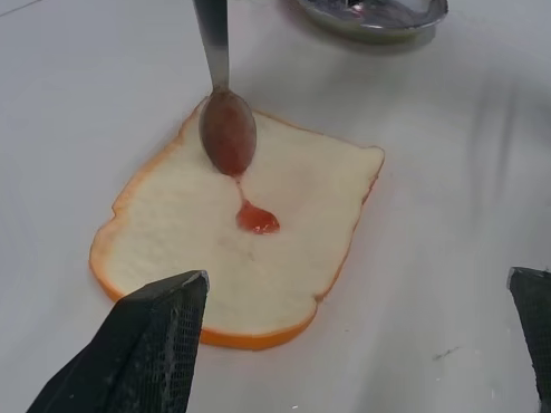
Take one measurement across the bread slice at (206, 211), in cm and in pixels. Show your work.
Physical size ~ 12.0 cm
Edge pixels: (130, 181), (341, 265)
Size in the image = sqrt((341 - 130)**2 + (265 - 181)**2) = 227 px
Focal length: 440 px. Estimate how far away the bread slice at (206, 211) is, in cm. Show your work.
Depth = focal length * physical size / size in the image = 440 * 12.0 / 227 = 23.3 cm
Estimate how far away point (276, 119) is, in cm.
28.2
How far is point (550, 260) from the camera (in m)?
0.26
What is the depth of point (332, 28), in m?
0.39
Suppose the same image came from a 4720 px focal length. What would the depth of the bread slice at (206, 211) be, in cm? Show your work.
Depth = focal length * physical size / size in the image = 4720 * 12.0 / 227 = 249.5 cm
